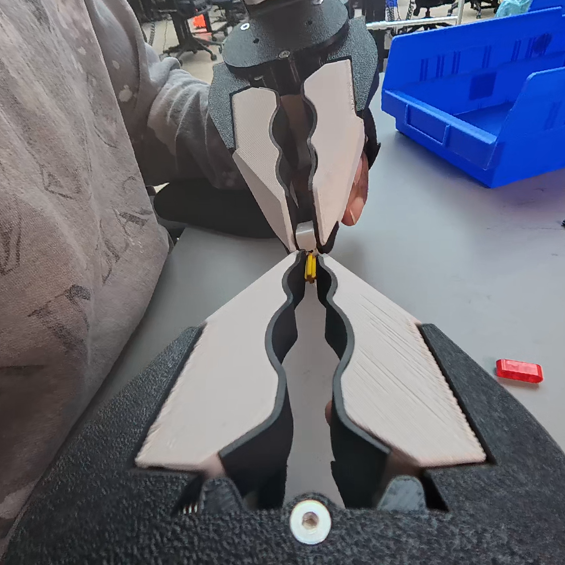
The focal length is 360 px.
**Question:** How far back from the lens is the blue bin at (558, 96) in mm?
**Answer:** 277 millimetres

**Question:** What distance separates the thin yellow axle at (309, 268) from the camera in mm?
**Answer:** 132 millimetres

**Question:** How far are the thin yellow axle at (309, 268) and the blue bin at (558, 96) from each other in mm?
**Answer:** 299 millimetres

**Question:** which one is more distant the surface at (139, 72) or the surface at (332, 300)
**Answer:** the surface at (139, 72)

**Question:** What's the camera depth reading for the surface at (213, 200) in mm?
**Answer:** 367 millimetres

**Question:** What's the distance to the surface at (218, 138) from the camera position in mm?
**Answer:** 345 millimetres

